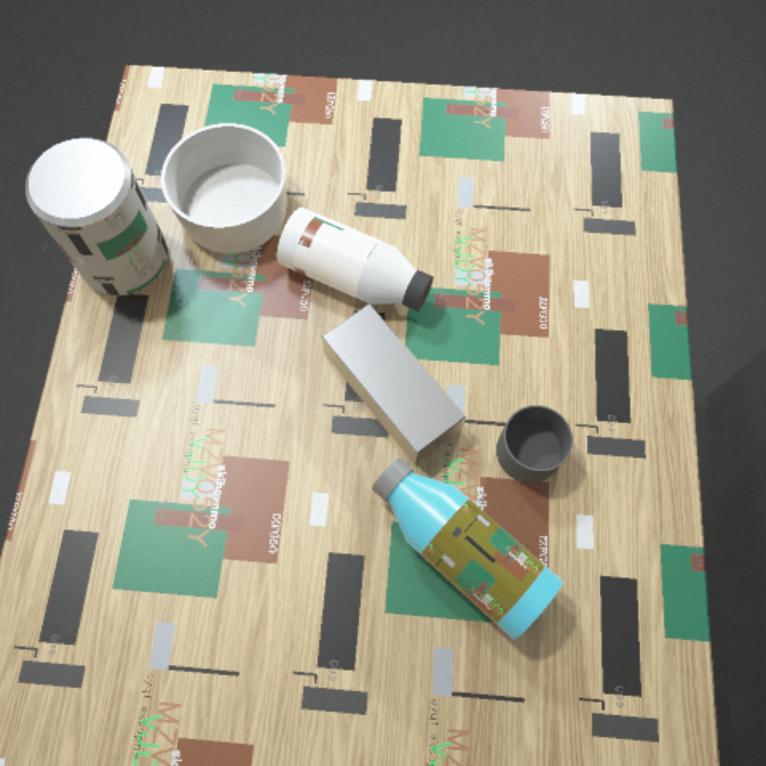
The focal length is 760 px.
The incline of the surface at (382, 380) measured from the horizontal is 0°.
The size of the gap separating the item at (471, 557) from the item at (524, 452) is 4.0 centimeters.
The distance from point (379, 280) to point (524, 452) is 16.9 centimeters.
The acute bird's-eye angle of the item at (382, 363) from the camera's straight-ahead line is 40°.
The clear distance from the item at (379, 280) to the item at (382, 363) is 0.7 centimeters.
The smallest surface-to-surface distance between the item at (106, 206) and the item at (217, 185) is 1.4 centimeters.
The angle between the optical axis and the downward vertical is 21°.
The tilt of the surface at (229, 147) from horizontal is 84°.
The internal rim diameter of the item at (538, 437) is 4.6 centimeters.
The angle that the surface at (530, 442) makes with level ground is 0°.
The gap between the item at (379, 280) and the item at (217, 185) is 1.8 centimeters.
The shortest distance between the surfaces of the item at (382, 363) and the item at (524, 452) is 2.8 centimeters.
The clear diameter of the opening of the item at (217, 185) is 9.3 centimeters.
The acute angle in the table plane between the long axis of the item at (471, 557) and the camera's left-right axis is 42°.
